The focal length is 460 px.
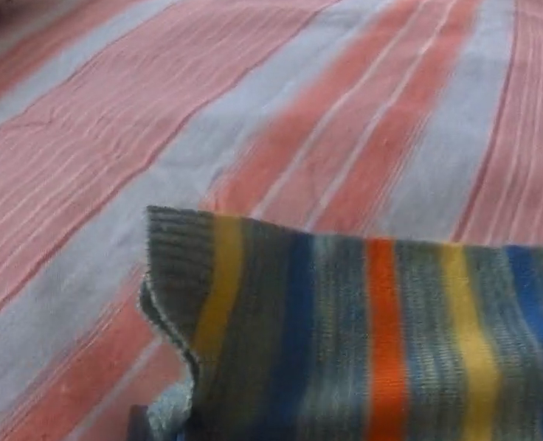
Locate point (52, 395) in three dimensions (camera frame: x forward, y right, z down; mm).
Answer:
(108, -59, 48)

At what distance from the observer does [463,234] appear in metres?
0.151

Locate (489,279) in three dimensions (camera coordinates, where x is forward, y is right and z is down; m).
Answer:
(0.131, 0.069, 0.015)

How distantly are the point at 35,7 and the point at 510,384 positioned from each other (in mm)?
356

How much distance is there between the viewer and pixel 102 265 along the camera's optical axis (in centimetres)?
13.7

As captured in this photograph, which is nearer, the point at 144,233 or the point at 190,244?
the point at 190,244

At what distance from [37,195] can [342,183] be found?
0.113 meters

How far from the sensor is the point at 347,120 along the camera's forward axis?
0.184 metres

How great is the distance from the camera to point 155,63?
213 mm

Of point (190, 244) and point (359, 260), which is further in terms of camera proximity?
point (359, 260)

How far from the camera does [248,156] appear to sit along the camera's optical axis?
16.9cm

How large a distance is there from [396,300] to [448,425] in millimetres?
38

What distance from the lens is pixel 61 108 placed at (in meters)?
0.192

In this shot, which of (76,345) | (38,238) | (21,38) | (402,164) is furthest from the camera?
(21,38)

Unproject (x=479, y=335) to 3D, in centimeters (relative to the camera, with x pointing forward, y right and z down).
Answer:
(11.8, 6.1, 2.9)

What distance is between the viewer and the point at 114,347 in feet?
0.391

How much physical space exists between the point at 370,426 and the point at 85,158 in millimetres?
140

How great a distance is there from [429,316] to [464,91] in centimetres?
13.3

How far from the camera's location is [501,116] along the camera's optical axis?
197mm

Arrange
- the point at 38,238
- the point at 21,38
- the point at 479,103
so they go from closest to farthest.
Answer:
the point at 38,238, the point at 479,103, the point at 21,38

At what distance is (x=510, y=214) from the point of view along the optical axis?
6.24 inches

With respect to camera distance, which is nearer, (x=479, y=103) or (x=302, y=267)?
(x=302, y=267)

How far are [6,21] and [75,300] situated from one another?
26.0 cm
